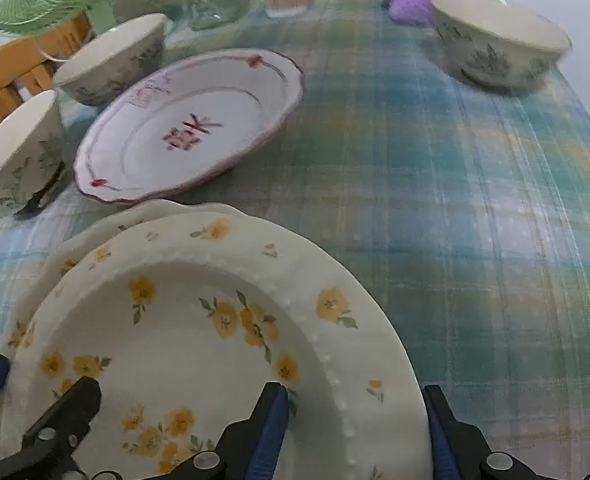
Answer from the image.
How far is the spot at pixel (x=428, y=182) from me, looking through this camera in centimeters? 20.4 cm
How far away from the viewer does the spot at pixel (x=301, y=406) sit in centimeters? 11.0 cm
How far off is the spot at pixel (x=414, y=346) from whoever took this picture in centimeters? 15.0 cm
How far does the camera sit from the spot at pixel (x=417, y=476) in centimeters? 7.7 cm
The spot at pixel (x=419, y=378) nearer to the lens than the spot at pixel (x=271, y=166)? Yes
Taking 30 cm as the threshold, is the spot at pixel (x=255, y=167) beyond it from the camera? No
